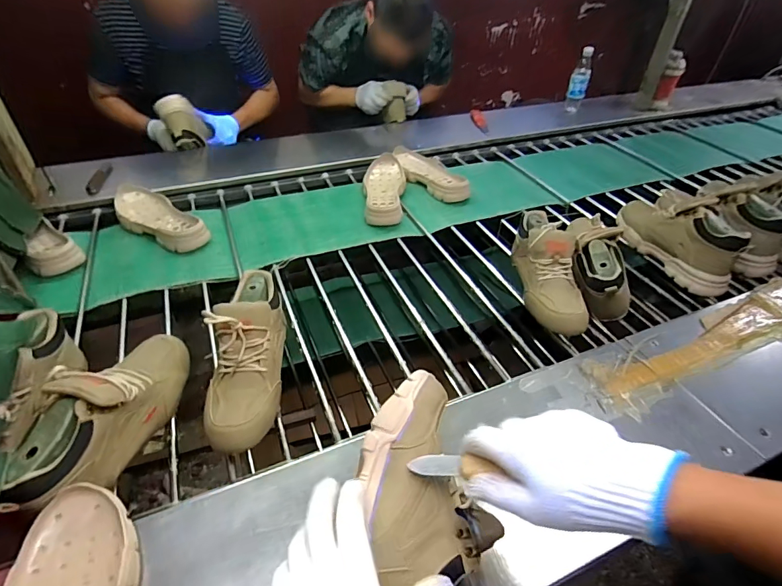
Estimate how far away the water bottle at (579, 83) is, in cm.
150.2
